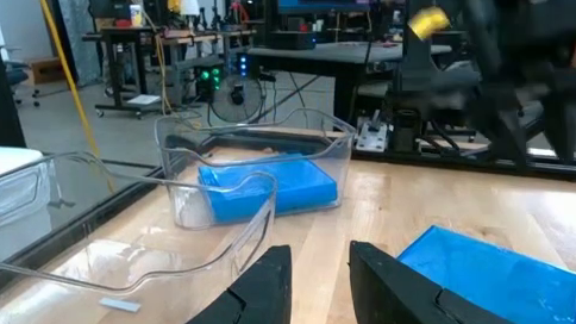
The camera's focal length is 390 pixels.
Input: Depth reading at the spot at x=161, y=218? A rough figure will do.
Output: 50 centimeters
Input: What's the depth to the spot at x=60, y=85? A rough figure will do.
Output: 563 centimeters
Input: Which is at a greater distance from the camera, the spot at x=426, y=97 or the spot at x=67, y=19?
Output: the spot at x=67, y=19
Input: Estimate the distance between the camera and the spot at x=72, y=30. A rough figure will do.
Output: 489 centimeters
Input: Please tell me the depth of the spot at x=325, y=49 as seen from the camera. A rough figure will do.
Output: 125 centimeters
Input: What's the distance from my viewpoint to the spot at x=509, y=56? A rough figure will do.
Output: 37 centimeters
Input: In the actual world, the spot at x=325, y=49 is how far from the spot at x=509, y=56? A rough figure will do.
Output: 92 centimeters
Input: What's the length of the vector from the spot at x=426, y=97 to the spot at x=60, y=85? A rough figure will do.
Output: 640 centimeters
